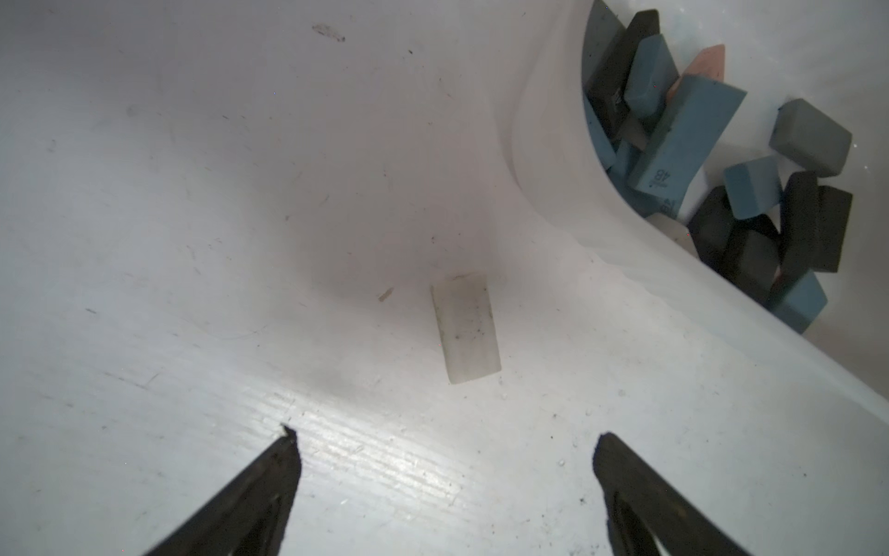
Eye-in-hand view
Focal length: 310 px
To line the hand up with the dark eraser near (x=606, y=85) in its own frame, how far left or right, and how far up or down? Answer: Aligning the claw with the dark eraser near (x=606, y=85) in the gripper frame takes 2.9 inches to the right and 3.7 inches up.
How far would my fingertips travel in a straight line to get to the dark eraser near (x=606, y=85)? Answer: roughly 6.0 inches
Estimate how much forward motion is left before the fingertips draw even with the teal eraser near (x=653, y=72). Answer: About 3.5 inches, forward only.
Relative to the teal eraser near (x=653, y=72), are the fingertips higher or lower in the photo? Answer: The fingertips are lower in the photo.
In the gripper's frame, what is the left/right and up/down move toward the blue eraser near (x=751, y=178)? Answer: 5.9 inches to the right and 2.3 inches up to line up with the blue eraser near (x=751, y=178).
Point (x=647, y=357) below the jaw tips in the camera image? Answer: No.
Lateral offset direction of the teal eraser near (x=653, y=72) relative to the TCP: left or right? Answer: Right.
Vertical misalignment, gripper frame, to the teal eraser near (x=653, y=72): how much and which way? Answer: Nudge it 3.9 inches up.
